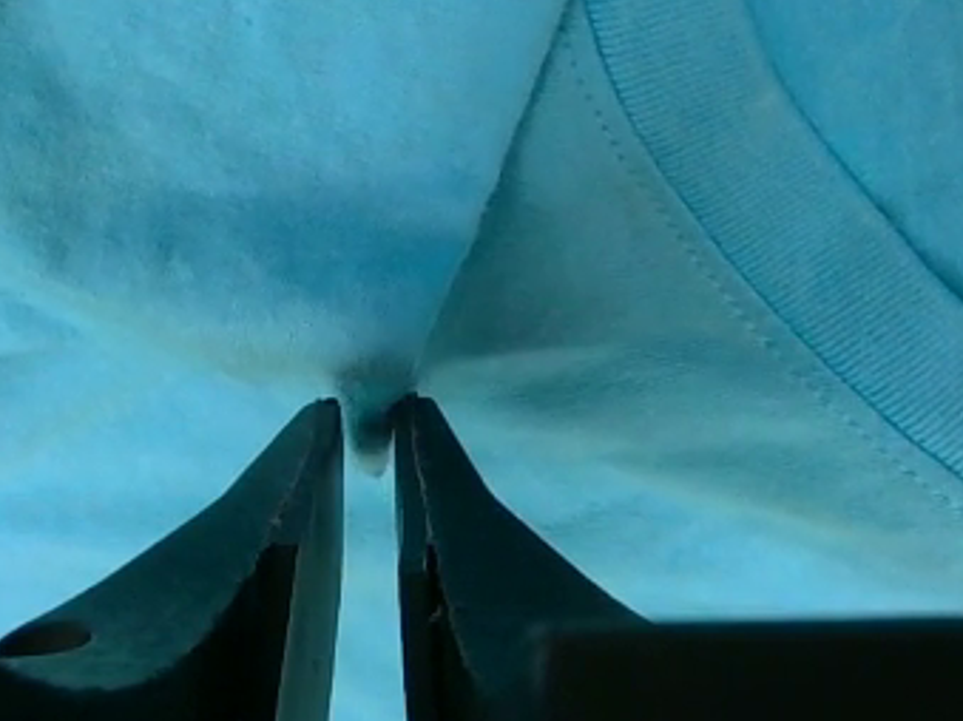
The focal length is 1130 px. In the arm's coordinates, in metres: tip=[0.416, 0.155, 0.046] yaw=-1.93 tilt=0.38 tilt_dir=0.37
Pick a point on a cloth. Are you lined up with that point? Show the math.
Cloth: at (703, 35)
Going straight down, the gripper lands at: (371, 419)
Gap right in the picture: about 0.036 m
Gap up in the picture: about 0.056 m
Picture right, in the arm's axes = (cos(yaw), sin(yaw)) = (cos(-1.93), sin(-1.93)) = (-0.352, -0.936)
Picture up, in the arm's axes = (-sin(yaw), cos(yaw)) = (0.936, -0.352)
Move = gap right * picture right + gap up * picture up = 0.036 * (-0.352, -0.936) + 0.056 * (0.936, -0.352) = (0.040, -0.053) m
New position = tip + move = (0.416, 0.155) + (0.040, -0.053) = (0.456, 0.102) m
Length of the move = sqrt(0.040^2 + (-0.053)^2) = 0.066 m
Lined up (within 0.02 m)? 0.066 >= 0.02, so no
